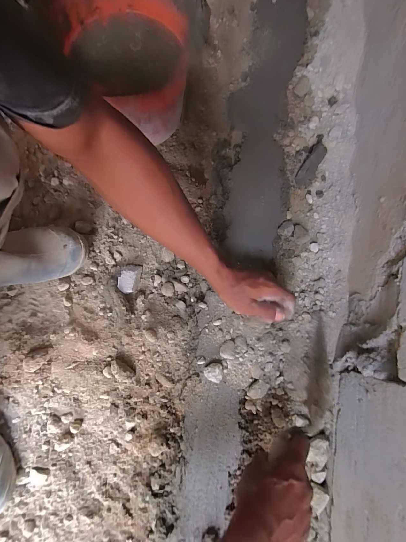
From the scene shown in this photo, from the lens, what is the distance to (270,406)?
0.423m

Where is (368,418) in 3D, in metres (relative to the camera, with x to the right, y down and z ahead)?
(0.223, 0.199, 0.340)

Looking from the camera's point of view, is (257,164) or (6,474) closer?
(6,474)

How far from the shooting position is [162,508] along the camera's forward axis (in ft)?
1.267

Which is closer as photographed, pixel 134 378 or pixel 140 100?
pixel 140 100

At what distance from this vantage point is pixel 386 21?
0.496 m

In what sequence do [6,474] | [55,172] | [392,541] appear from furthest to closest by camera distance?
1. [55,172]
2. [6,474]
3. [392,541]

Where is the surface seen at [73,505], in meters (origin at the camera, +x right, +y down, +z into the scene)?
(-0.203, 0.368, 0.398)

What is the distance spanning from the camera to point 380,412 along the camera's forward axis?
1.052ft

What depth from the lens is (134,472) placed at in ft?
1.361

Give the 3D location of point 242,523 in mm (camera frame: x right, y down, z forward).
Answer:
(37, 240, 241)

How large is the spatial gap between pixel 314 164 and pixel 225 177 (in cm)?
18.5

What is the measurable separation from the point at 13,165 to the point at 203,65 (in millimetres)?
625

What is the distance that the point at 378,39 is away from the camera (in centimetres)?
51.3

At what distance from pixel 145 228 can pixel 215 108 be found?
433mm

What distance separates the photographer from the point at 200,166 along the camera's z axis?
1.821ft

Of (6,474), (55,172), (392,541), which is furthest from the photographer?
(55,172)

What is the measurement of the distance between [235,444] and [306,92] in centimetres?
72.9

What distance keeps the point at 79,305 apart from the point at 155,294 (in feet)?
0.459

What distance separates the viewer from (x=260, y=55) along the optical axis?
59.2 cm

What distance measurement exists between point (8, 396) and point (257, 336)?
43.5 centimetres

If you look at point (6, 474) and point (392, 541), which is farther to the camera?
point (6, 474)

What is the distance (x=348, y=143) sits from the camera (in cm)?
52.4
